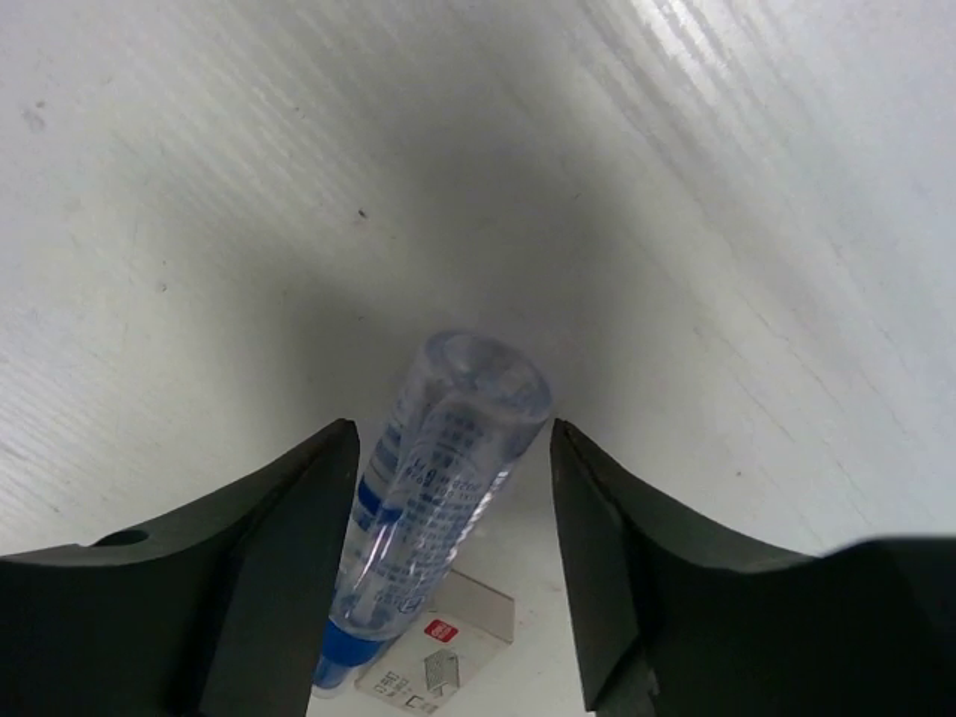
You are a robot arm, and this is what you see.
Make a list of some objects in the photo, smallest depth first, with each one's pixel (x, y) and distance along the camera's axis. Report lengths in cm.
1. clear plastic bottle: [469, 407]; 11.6 cm
2. small white box: [466, 622]; 17.5 cm

